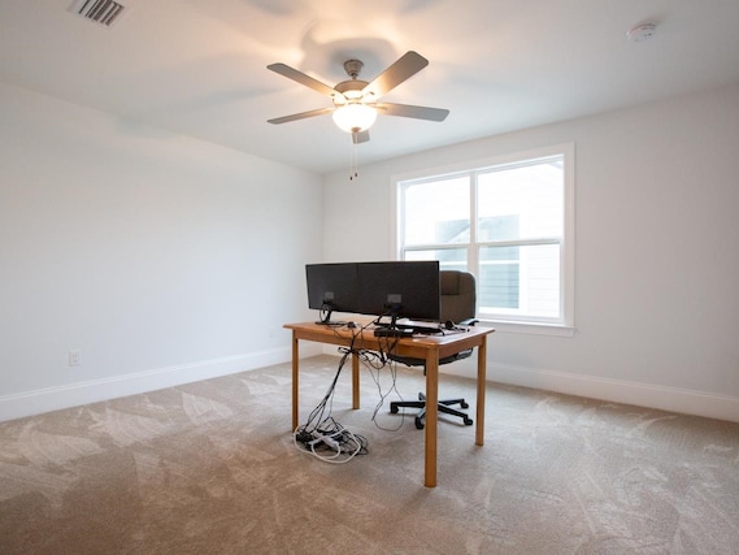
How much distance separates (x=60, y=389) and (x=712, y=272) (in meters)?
5.02

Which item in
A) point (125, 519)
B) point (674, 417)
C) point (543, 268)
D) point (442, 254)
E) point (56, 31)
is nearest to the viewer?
point (125, 519)

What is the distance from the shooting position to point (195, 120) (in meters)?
3.46

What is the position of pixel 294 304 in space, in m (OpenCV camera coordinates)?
(-0.96, 0.35, 4.94)

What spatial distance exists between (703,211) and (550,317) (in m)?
1.39

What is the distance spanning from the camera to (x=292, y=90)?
9.46 ft

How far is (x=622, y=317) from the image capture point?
10.4 ft

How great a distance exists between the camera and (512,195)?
3.82m

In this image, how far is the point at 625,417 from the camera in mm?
2817

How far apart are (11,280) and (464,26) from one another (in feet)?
11.5

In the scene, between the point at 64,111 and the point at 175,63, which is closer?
the point at 175,63

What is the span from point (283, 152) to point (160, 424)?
9.75 ft

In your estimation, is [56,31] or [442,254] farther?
[442,254]

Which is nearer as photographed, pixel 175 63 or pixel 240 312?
pixel 175 63

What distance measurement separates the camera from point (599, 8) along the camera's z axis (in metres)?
1.98

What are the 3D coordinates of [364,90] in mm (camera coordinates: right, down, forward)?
(-31, -1158, 2401)

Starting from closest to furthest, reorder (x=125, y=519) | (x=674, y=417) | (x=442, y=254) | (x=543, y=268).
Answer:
(x=125, y=519)
(x=674, y=417)
(x=543, y=268)
(x=442, y=254)

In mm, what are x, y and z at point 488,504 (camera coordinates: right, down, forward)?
(546, 1037, 1761)

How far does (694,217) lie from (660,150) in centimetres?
58

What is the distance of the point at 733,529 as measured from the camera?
1.58 m

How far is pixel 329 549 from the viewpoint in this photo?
1.48 metres

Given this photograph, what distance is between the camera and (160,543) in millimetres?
1516

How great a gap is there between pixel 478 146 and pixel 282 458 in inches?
132
